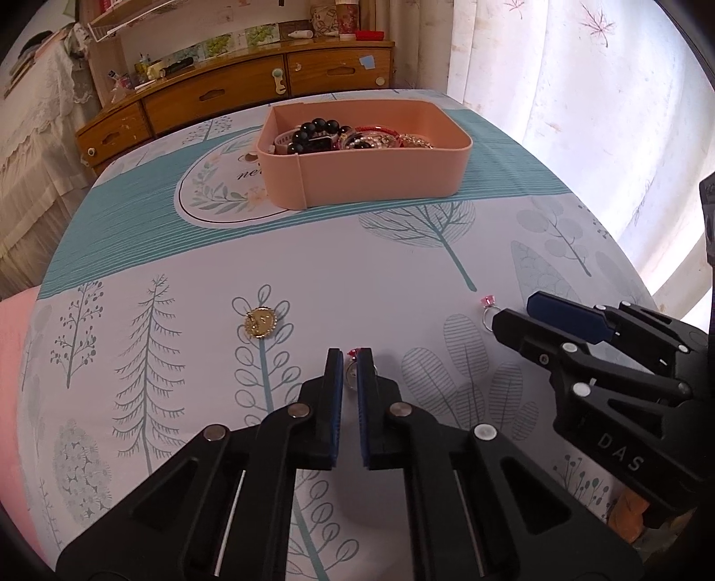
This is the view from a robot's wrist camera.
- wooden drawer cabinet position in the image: column 250, row 90
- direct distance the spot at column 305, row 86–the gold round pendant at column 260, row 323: 33.2 in
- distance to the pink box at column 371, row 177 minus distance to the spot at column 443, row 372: 2.3 in
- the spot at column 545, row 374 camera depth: 4.9 in
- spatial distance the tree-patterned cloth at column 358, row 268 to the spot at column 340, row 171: 2.8 in
